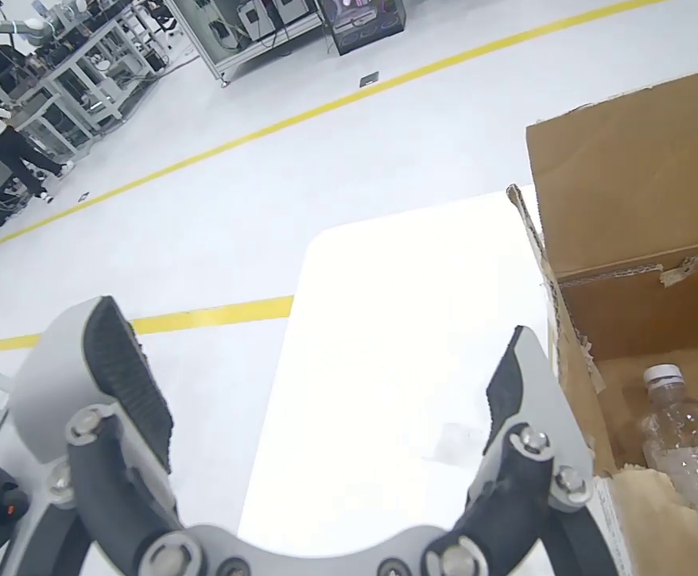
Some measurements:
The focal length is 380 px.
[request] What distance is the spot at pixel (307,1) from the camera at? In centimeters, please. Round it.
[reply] 279
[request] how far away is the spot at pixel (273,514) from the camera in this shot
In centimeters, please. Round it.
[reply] 44
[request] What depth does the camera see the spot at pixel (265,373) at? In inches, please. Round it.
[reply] 53
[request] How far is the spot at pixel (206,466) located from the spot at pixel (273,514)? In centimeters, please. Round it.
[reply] 92
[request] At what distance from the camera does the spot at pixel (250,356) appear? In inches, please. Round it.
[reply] 56
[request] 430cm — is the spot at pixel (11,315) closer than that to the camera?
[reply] yes
